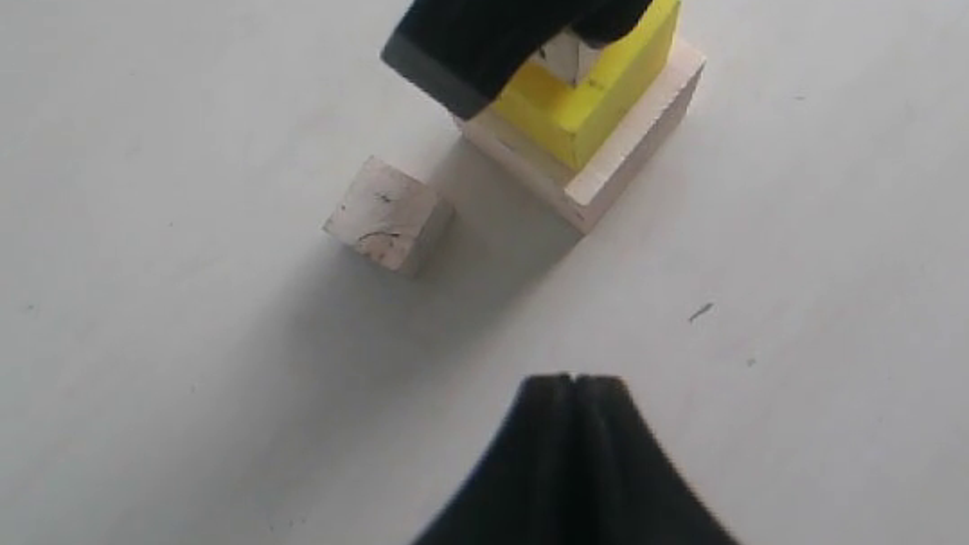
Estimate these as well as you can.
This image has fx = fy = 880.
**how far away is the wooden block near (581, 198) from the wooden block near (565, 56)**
Estimated: 104 mm.

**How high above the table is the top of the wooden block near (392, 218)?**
It reaches 39 mm.

